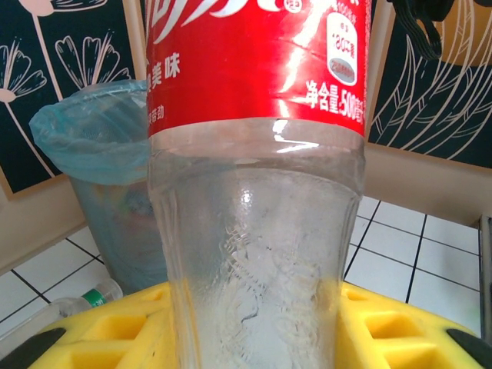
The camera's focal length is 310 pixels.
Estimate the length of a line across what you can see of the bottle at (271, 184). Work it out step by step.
True size: about 5.3 cm
Edge pixels: (149, 184), (362, 184)
Size in pixels = 362 - 149 = 213 px
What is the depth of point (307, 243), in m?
0.066
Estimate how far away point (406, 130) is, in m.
0.695
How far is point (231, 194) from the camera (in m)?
0.063
